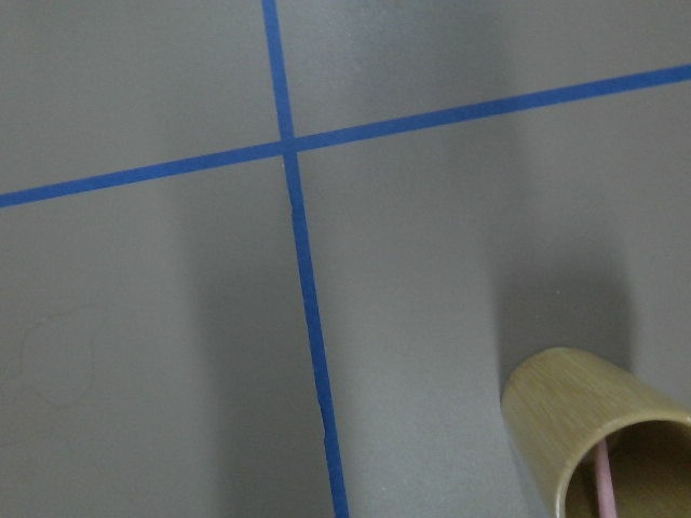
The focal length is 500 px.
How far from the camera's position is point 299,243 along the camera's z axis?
0.35 meters

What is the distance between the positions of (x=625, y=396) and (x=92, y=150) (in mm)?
371

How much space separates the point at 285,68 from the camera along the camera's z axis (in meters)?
0.35

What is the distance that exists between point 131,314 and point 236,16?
226 mm

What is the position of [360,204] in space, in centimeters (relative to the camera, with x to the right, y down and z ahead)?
(0.9, -3.6, 34.2)

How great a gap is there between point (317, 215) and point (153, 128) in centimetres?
13.6

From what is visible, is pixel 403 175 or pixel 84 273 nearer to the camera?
pixel 403 175

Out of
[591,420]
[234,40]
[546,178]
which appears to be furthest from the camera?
[234,40]

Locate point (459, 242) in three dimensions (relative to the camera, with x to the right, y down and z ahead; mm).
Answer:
(75, -10, 334)

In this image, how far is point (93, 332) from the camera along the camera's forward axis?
0.37 m

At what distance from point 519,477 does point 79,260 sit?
345 mm

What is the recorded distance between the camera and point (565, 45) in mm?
324

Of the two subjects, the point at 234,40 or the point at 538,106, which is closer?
the point at 538,106

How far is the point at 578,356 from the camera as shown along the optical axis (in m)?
0.30

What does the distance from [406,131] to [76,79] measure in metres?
0.25

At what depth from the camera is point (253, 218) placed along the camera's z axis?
0.35 metres

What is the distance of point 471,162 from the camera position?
1.091 ft

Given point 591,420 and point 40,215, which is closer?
point 591,420

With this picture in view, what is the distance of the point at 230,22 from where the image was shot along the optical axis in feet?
1.16

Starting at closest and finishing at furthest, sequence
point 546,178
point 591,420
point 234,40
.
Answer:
point 591,420, point 546,178, point 234,40

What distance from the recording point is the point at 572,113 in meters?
0.32

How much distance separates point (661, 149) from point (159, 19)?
353 mm

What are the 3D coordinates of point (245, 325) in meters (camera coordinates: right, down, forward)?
(-0.072, 0.048, 0.353)
